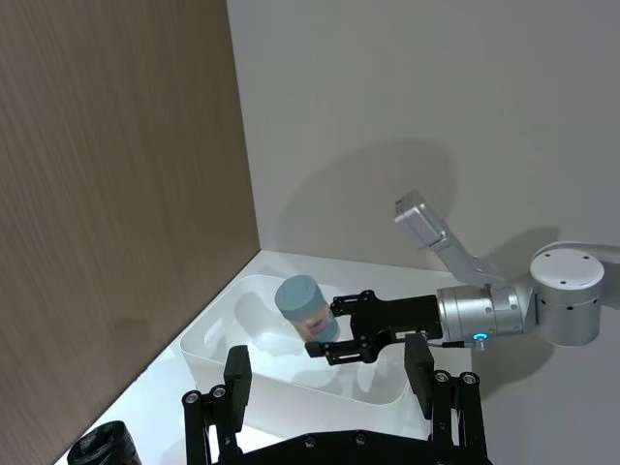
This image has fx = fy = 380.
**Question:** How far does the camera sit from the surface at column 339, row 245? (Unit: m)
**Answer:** That's 0.891 meters.

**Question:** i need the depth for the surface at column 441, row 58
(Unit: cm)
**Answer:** 64.9 centimeters from the camera.

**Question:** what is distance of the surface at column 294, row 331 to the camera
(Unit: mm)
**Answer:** It's about 662 millimeters away.

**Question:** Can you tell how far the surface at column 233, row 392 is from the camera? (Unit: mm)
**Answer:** I'd say 161 millimeters.

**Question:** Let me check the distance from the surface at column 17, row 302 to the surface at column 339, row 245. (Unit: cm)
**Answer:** It's about 61.2 centimeters.

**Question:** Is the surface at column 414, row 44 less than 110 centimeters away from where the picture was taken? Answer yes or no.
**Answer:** Yes

